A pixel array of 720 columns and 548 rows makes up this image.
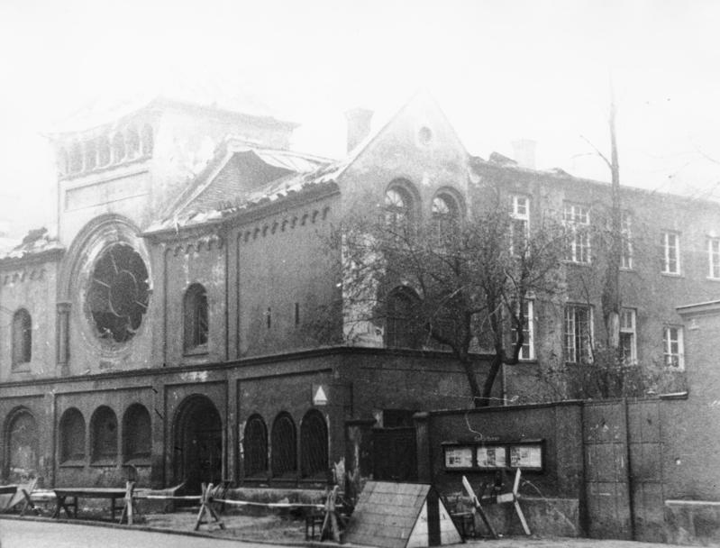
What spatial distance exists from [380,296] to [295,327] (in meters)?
3.12

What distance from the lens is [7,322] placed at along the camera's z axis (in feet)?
136

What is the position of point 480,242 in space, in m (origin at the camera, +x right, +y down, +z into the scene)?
(2.77, -0.71, 26.00)

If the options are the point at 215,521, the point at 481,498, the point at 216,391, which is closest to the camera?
the point at 481,498

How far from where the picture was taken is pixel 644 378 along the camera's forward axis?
108 feet

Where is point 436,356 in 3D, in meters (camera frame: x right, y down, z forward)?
(2.06, 2.22, 30.50)

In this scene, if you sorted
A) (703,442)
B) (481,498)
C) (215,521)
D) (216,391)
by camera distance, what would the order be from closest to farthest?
(703,442) < (481,498) < (215,521) < (216,391)

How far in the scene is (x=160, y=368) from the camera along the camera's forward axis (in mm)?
35375

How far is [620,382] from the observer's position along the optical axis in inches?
1218

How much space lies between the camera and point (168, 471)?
34.7 meters

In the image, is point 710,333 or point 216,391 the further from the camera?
point 216,391

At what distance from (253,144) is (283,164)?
2217 millimetres

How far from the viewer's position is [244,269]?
32.8 m

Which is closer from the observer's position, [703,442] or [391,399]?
[703,442]

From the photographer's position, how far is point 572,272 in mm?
34719

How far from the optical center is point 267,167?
3688 centimetres

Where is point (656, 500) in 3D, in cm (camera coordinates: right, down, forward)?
(525, 401, 2005)

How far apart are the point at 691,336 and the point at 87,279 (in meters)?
24.2

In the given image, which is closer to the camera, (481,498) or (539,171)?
(481,498)

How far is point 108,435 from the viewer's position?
37.6m

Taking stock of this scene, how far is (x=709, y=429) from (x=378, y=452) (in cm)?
946

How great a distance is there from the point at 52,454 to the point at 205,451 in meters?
7.02

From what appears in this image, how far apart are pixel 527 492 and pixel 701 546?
4.28m
